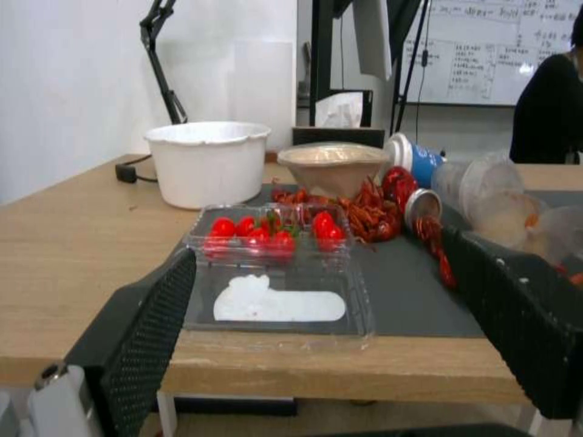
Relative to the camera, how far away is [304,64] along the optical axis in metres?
2.478

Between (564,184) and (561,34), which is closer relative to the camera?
(564,184)

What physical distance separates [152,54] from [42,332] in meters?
0.594

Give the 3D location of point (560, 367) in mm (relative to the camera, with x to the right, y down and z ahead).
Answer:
(61, 25, 68)

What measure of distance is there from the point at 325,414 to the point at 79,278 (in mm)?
974

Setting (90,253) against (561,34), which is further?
(561,34)

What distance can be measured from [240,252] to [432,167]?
0.394 m

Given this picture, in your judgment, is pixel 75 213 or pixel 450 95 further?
pixel 450 95

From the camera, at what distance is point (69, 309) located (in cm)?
27.6

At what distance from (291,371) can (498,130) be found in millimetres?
3392

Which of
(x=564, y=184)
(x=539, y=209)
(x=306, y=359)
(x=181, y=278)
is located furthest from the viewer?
(x=564, y=184)

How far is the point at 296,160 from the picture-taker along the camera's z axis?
0.459m

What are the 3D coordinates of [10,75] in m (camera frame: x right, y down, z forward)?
(-0.774, -0.300, 0.789)

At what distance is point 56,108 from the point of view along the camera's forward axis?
0.811 metres

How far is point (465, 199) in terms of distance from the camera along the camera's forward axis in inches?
16.38

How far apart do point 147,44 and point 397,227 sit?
25.85 inches

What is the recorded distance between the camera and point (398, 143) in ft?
1.785

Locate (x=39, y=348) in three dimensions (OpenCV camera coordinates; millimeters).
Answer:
(-204, 76, 233)

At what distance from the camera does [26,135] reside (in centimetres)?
83.1

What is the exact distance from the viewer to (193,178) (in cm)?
46.4

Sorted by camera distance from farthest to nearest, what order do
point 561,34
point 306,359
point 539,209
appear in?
point 561,34 > point 539,209 > point 306,359

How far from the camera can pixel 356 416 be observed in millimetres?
1089

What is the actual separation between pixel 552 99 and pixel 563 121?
0.101 metres
